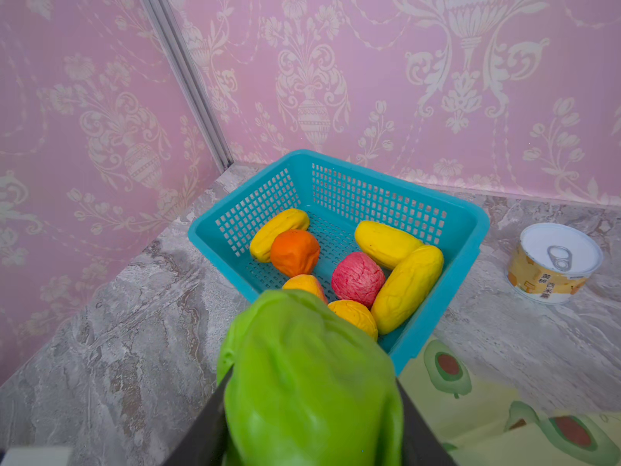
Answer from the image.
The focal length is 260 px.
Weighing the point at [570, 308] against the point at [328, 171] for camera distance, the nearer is the point at [570, 308].
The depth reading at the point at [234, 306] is 42.5 centimeters.
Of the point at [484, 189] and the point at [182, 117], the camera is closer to the point at [484, 189].
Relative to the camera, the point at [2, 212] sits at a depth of 42.0 centimeters.
